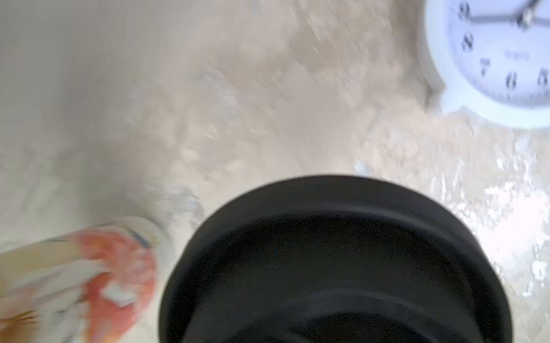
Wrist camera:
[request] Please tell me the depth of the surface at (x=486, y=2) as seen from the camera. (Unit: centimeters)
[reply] 17.5 centimeters.
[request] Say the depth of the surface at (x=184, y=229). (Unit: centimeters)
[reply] 27.0 centimeters.
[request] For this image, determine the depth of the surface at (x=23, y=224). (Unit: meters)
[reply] 0.307 meters.
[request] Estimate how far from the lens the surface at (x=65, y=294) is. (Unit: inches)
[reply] 7.3 inches.
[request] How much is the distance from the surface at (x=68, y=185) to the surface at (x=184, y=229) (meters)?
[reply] 0.092 meters.
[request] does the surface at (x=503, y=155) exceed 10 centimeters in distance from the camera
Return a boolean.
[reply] True
